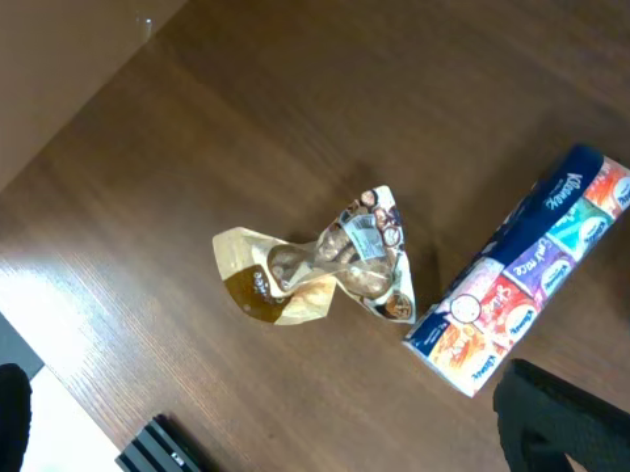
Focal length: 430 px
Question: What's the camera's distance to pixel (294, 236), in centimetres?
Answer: Its depth is about 49.4 centimetres.

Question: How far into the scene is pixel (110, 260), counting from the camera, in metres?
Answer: Roughly 0.500 metres.

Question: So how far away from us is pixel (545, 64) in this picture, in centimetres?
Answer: It's roughly 52.1 centimetres from the lens.

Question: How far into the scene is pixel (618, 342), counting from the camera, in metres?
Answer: The depth is 0.452 metres.

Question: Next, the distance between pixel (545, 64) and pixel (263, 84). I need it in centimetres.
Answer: Best guess: 33.8 centimetres.

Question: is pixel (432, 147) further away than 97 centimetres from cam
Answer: No.

